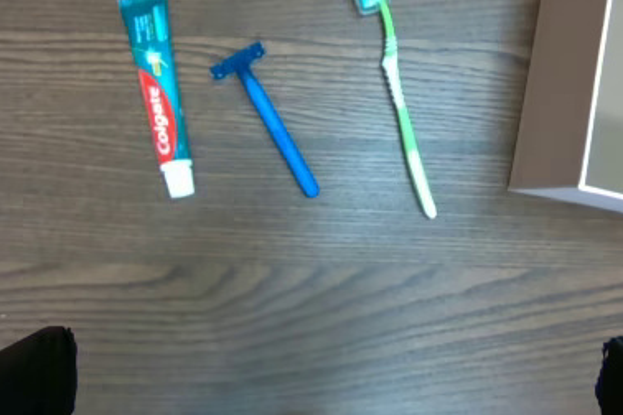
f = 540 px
### Which side edge of the image, right or left, would the Colgate toothpaste tube reach if pushed sideways along the longest route out?
Right.

### To back away from the Colgate toothpaste tube, should the gripper move toward the left or right side of the image?
Right.

